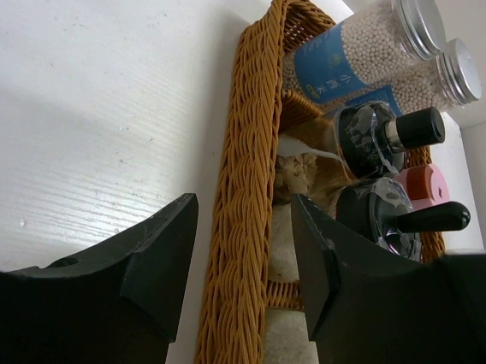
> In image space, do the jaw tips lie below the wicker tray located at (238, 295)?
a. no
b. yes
a. no
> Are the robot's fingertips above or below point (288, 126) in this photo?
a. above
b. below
b. below
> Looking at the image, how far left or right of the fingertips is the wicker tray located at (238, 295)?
left 5 millimetres
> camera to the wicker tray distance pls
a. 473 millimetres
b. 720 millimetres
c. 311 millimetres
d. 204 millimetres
d. 204 millimetres
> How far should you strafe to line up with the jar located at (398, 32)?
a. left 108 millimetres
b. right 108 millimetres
b. right 108 millimetres
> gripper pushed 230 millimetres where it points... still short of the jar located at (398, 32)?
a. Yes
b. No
b. No
